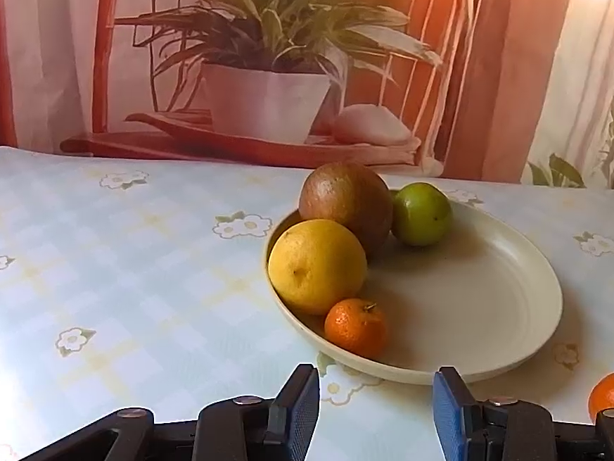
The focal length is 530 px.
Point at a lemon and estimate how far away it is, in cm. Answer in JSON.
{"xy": [318, 264], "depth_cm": 27.5}
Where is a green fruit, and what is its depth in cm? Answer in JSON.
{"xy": [420, 223], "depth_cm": 35.5}
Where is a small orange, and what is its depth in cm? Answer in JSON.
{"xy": [354, 321], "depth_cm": 26.4}
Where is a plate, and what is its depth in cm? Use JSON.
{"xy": [475, 302], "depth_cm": 32.8}
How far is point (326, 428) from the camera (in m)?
0.240
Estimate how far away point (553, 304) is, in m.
0.309
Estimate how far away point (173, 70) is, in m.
0.499
